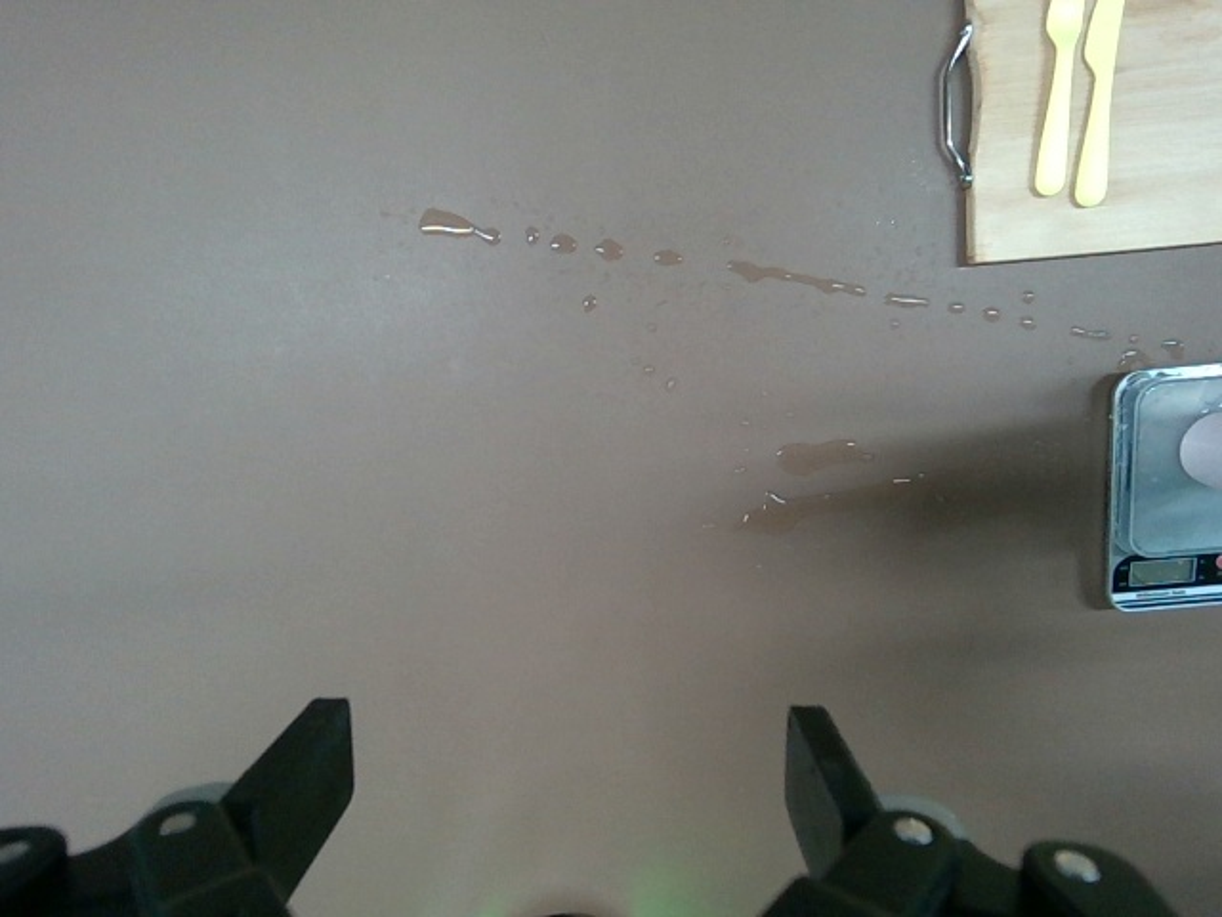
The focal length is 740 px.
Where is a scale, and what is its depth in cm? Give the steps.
Location: (1165, 501)
Edge pixels: (1164, 369), (1164, 608)
Span in the image = 608 - 369 = 239 px
Real span ~ 20.4 cm
Distance = focal length * real span / span in the image = 740 * 20.4 / 239 = 63.2 cm
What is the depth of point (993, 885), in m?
0.100
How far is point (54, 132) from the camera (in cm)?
56.9
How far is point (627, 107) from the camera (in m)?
0.566
